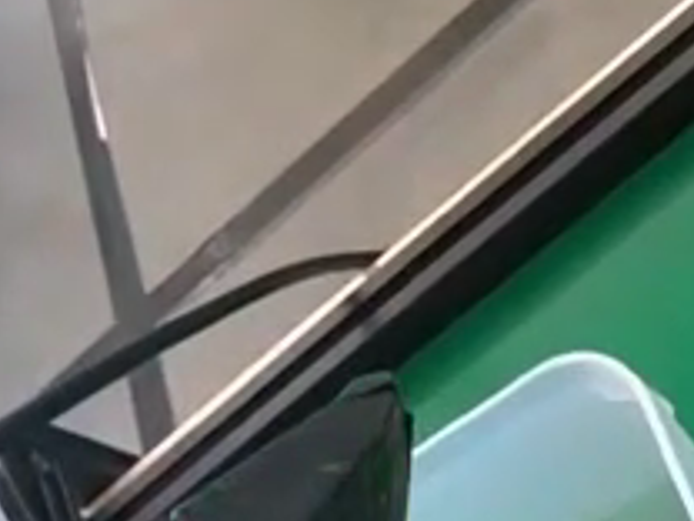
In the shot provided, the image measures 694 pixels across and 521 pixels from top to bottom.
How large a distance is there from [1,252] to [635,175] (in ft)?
7.08

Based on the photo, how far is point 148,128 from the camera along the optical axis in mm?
2164

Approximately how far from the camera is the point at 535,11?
1.60m

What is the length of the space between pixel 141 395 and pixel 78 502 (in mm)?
1471

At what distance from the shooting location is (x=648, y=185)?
0.986 ft

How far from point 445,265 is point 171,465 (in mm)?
114

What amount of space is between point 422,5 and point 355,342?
60.31 inches

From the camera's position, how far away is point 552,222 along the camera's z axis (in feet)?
1.03

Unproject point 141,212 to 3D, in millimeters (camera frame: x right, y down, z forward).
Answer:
(-363, -90, 2060)

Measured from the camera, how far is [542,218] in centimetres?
31.2

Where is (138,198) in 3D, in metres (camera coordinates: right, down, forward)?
(-0.373, -0.115, 2.085)

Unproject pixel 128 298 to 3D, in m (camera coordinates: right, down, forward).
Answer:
(-0.368, 0.066, 1.968)

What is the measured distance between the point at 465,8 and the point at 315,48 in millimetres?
325

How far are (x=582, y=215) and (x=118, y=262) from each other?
178.8 centimetres

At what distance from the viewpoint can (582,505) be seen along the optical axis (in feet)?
0.85

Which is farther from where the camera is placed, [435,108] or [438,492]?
[435,108]

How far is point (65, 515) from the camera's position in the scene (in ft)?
1.21

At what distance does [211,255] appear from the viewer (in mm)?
1871

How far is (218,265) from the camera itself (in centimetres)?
184.4
